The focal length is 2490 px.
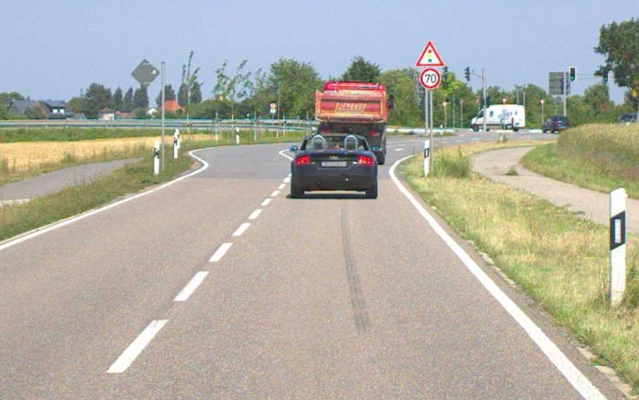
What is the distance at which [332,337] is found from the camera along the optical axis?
17.7m

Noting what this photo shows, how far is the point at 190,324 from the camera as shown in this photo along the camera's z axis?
19.0 metres

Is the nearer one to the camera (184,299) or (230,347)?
(230,347)

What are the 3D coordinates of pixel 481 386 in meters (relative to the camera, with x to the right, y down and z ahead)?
(0.95, 1.09, 14.67)

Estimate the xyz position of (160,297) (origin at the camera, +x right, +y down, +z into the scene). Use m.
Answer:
(-1.40, 0.85, 21.85)

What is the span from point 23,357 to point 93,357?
492 millimetres

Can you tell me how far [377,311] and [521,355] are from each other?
3683mm

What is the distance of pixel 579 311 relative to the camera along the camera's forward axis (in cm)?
1982

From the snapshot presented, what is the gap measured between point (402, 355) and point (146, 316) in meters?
3.85

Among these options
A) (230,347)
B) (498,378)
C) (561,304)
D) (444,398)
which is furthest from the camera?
(561,304)

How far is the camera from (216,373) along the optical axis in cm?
1531

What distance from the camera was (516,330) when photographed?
18.6m

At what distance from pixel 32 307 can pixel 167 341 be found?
365 cm

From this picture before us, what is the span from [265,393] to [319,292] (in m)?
8.43

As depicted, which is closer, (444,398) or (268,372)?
(444,398)

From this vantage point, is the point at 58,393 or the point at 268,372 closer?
the point at 58,393

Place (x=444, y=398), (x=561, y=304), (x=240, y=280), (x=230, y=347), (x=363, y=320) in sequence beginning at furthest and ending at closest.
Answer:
(x=240, y=280), (x=561, y=304), (x=363, y=320), (x=230, y=347), (x=444, y=398)

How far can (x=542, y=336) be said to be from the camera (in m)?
18.1

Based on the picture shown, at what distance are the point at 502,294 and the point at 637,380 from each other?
287 inches

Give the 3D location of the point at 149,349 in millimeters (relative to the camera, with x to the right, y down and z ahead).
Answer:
(-1156, 1005, 16867)

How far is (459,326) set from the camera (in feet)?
62.4

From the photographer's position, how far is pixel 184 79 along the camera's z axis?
70338 mm

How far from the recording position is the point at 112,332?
1836cm
